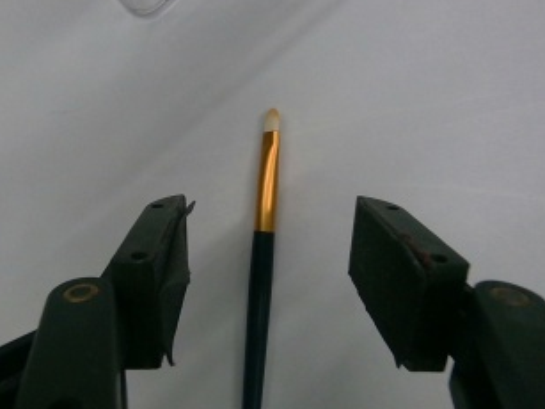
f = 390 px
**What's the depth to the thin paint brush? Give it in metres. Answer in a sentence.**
The camera's distance to the thin paint brush comes out to 0.133 meters.

